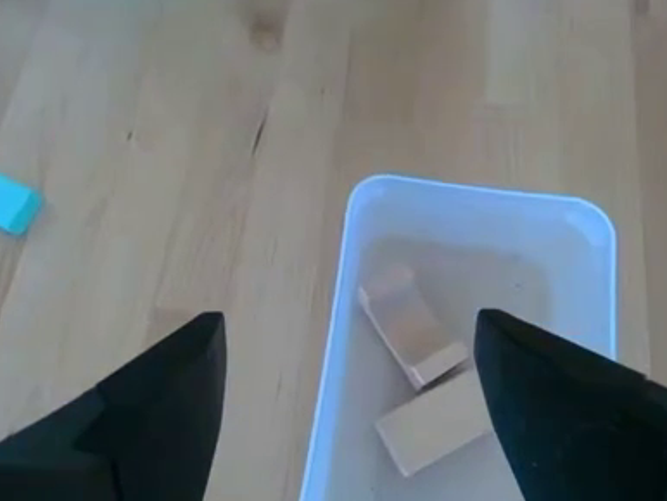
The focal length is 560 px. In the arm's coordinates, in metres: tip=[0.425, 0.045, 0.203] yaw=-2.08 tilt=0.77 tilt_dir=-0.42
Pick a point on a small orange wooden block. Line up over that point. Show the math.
Small orange wooden block: at (429, 351)
Where the gripper would land: (363, 431)
Error right in the image ≈ 0.038 m
Error up in the image ≈ 0.039 m
Image right, in the arm's axes = (cos(yaw), sin(yaw)) = (cos(-2.08), sin(-2.08)) = (-0.487, -0.873)
Image up, in the arm's axes = (-sin(yaw), cos(yaw)) = (0.873, -0.487)
Move = error right × image right + error up × image up = 0.038 × (-0.487, -0.873) + 0.039 × (0.873, -0.487) = (0.016, -0.052) m
Goal = tip + move = (0.425, 0.045) + (0.016, -0.052) = (0.441, -0.007) m
Length of the move = √(0.016² + (-0.052)²) = 0.054 m
Lined up already (within 0.02 m)? 0.054 ≥ 0.02, so no
